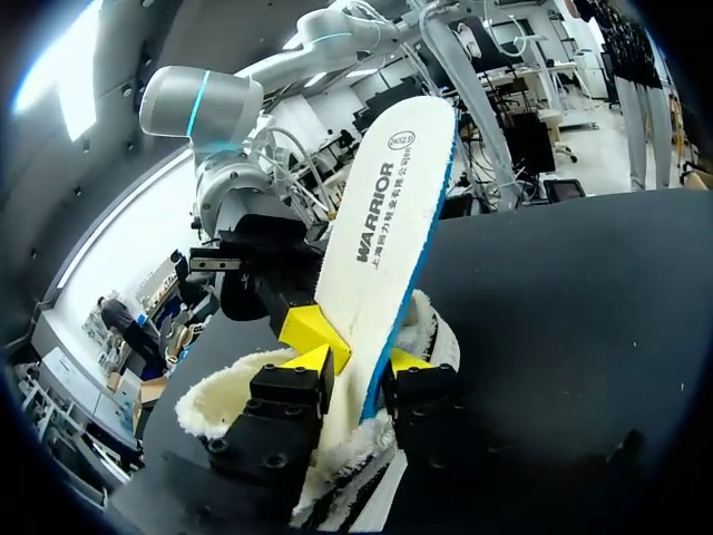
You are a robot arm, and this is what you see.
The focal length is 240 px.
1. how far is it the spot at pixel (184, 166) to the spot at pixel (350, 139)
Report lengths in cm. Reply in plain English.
distance from the spot at pixel (184, 166) to the spot at pixel (350, 139) is roughly 449.6 cm
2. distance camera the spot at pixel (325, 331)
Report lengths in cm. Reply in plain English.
In this image, the depth of the spot at pixel (325, 331) is roughly 11.7 cm.
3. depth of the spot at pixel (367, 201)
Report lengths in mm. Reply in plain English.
The range from the camera to the spot at pixel (367, 201) is 118 mm.
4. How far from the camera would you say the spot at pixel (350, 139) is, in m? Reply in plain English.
From the viewpoint of this photo, the spot at pixel (350, 139) is 6.140 m away.
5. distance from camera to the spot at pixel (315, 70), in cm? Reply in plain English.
From the viewpoint of this photo, the spot at pixel (315, 70) is 42.7 cm away.
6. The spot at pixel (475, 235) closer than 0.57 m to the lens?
Yes
